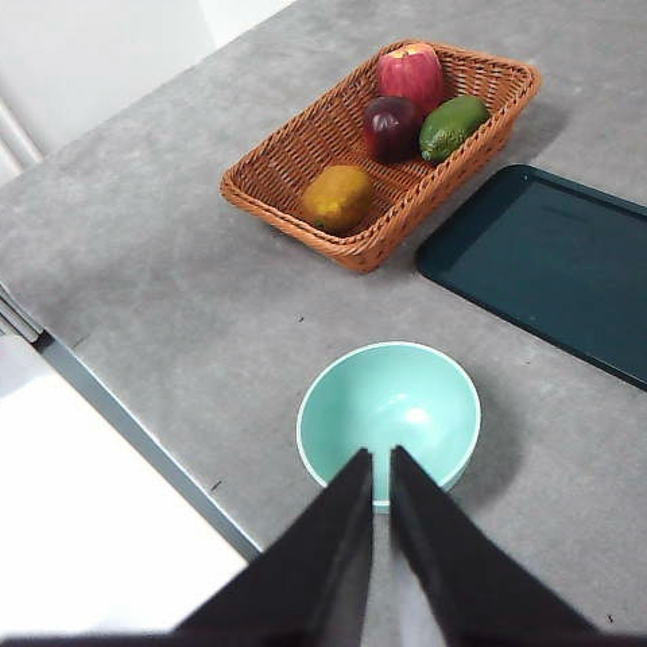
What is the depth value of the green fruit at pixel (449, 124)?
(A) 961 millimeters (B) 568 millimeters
(B)
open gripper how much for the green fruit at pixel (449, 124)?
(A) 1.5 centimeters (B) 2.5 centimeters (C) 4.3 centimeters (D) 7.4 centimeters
(C)
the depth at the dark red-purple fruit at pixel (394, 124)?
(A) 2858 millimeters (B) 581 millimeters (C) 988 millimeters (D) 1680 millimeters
(B)
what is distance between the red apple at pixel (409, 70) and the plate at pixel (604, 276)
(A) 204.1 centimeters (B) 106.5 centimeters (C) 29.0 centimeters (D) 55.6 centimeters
(C)
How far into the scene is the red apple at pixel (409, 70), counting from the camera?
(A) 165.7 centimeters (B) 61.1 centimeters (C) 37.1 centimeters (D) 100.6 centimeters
(B)
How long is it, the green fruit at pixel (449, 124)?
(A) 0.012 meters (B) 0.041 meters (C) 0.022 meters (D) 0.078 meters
(D)
